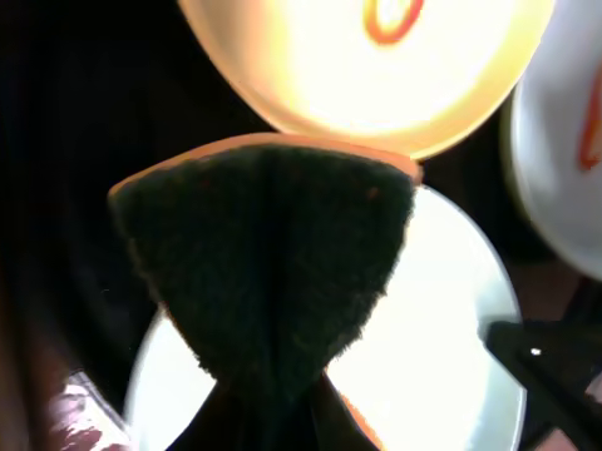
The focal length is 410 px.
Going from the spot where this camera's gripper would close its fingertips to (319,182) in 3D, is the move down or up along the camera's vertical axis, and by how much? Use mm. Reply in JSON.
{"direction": "up", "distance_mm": 41}

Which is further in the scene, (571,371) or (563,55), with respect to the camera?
(563,55)

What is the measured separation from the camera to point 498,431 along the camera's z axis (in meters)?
0.222

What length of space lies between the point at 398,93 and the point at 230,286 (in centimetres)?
15.4

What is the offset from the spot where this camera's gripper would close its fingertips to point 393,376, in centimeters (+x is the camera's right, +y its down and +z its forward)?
(5.3, 4.1, 10.9)

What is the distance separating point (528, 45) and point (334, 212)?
7.31 inches

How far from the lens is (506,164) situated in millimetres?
227

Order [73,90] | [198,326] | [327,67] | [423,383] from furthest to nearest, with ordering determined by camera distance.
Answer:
1. [423,383]
2. [327,67]
3. [73,90]
4. [198,326]

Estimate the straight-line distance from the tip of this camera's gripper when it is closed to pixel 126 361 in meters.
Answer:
0.086

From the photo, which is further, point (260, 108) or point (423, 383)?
point (423, 383)

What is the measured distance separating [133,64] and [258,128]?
5.4cm

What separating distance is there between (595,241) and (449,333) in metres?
0.118

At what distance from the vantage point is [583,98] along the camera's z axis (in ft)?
0.790

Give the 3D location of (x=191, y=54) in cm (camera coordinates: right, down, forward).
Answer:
(-4.3, -6.7, 15.6)

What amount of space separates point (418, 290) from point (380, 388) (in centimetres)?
5.2

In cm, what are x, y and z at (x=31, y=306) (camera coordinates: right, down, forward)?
(-9.6, 2.9, 13.7)

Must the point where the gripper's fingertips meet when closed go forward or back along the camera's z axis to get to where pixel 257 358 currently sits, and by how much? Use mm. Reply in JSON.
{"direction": "back", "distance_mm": 29}

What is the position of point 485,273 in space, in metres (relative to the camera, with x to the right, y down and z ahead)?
(0.091, 0.024, 0.207)

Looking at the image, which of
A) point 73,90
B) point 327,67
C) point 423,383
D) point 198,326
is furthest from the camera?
point 423,383

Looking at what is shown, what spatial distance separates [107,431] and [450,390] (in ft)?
0.549

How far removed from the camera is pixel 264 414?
0.066 meters

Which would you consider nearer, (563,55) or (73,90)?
(73,90)

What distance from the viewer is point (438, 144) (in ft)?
0.608

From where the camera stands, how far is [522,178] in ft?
0.737

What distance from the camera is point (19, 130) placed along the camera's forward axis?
129 mm

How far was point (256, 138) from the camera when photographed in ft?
0.552

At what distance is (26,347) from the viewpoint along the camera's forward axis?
13.9 cm
